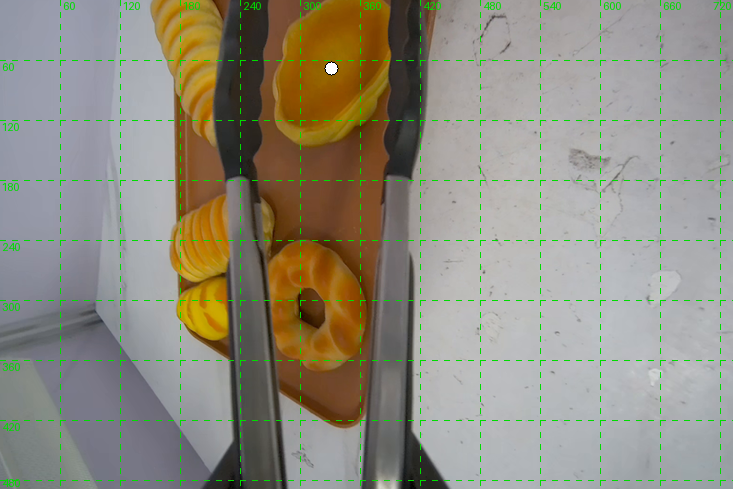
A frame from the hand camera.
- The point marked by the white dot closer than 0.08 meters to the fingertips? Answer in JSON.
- {"estimate": false}
